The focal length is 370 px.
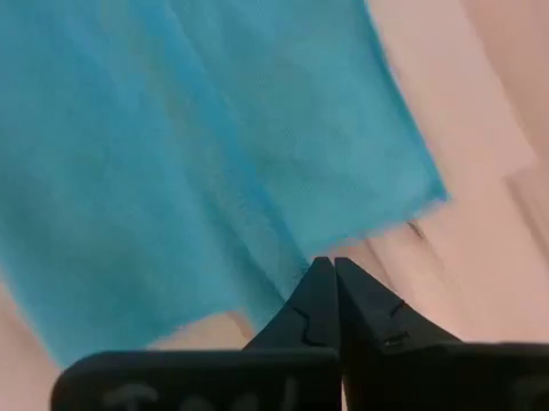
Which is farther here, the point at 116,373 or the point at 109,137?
the point at 109,137

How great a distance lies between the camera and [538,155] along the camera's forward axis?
18.3 centimetres

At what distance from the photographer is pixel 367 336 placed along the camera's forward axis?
67 mm

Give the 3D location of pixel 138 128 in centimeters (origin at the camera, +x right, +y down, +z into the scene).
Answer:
(-6.3, -3.6, 17.6)

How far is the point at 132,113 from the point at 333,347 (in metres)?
0.15

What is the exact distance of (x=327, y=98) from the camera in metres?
0.18

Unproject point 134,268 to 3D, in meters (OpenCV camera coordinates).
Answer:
(-0.067, 0.031, 0.183)

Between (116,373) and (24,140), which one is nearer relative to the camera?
(116,373)

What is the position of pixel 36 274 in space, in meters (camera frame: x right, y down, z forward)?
(-0.113, 0.033, 0.181)

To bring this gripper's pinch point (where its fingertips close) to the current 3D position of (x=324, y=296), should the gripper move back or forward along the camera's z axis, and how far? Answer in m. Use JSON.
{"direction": "back", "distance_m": 0.031}

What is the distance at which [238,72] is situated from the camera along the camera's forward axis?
174mm

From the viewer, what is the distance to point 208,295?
0.608 feet

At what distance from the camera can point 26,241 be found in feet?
0.59

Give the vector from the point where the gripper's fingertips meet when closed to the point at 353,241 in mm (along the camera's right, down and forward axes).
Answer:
(24, -1, 77)

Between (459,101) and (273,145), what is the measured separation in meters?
0.10

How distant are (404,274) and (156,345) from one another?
130 mm

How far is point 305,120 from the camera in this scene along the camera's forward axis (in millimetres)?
178

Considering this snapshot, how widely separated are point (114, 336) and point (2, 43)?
14.4 cm

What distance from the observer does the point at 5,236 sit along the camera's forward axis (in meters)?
0.18

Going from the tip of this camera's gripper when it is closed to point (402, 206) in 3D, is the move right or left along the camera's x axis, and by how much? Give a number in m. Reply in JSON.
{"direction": "right", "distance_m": 0.048}

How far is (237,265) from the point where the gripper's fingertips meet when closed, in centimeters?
8.4

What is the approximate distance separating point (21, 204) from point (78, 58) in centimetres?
7.3

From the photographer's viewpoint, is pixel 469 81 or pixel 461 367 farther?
pixel 469 81

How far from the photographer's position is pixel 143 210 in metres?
0.18

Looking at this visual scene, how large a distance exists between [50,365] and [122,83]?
0.463ft
